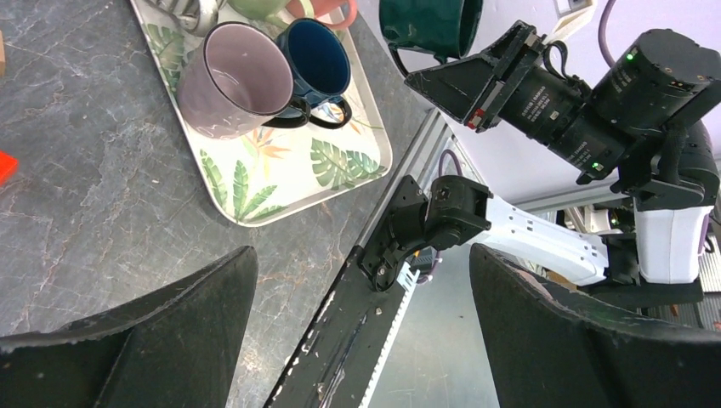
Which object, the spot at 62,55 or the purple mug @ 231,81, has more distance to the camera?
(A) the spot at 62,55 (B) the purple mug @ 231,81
B
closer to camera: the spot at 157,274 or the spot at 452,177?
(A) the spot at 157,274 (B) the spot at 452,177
A
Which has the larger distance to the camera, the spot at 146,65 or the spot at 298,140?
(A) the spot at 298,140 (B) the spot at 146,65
A
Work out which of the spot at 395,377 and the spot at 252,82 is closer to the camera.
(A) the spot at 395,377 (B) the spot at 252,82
B
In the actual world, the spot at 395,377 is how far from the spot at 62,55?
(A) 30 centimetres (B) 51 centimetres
B
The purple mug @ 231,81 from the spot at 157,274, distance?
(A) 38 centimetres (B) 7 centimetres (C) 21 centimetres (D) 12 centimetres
C
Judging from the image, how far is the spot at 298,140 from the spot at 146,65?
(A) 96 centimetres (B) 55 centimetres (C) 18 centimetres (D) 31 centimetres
C
